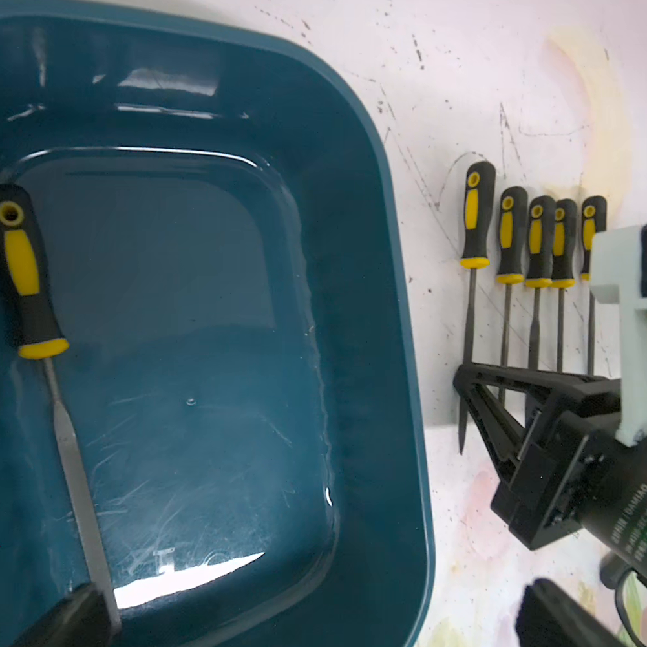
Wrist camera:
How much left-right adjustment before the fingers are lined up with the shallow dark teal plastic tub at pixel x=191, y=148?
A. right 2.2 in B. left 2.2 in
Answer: B. left 2.2 in
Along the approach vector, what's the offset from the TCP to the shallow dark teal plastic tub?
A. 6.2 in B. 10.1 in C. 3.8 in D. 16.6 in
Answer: A. 6.2 in
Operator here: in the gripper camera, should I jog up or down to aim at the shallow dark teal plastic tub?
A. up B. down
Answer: A. up
